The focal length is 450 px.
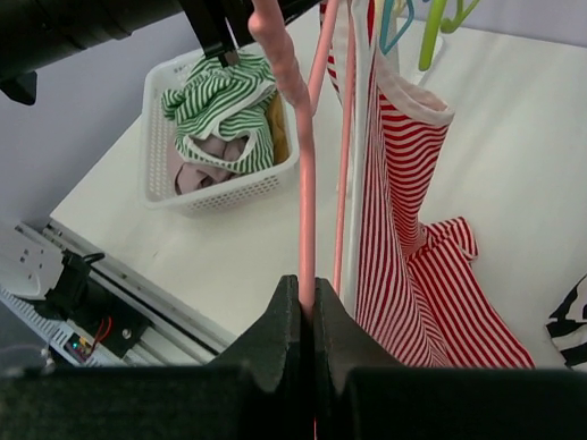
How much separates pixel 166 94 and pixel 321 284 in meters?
0.690

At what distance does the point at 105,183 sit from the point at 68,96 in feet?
0.594

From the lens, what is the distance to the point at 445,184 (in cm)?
66.9

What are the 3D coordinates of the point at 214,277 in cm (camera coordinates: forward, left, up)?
(70.3, 12.4, -9.0)

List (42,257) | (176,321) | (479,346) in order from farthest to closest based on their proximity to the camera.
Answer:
(176,321) → (42,257) → (479,346)

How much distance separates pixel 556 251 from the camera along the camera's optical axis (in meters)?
0.570

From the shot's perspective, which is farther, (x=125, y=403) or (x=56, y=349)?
(x=56, y=349)

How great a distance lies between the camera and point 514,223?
0.606 m

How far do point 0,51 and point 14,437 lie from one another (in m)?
0.225

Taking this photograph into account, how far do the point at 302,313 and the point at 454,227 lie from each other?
1.841ft

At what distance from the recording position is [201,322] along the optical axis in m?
0.670

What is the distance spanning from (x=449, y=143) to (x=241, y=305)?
0.415 metres

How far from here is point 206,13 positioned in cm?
20.6

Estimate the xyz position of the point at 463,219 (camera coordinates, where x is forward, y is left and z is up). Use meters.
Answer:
(0.623, -0.243, 0.001)

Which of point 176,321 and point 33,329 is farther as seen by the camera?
point 33,329

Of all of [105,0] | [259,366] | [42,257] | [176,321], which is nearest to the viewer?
[259,366]

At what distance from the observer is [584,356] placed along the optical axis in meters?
0.492

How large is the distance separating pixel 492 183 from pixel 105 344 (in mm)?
634

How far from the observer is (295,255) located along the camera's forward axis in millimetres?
681

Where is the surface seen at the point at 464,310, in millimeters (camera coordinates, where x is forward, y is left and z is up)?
(552, -217, -114)

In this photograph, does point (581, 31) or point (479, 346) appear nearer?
point (479, 346)

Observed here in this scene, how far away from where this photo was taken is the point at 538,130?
2.201 feet

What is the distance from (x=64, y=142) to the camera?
35.68 inches
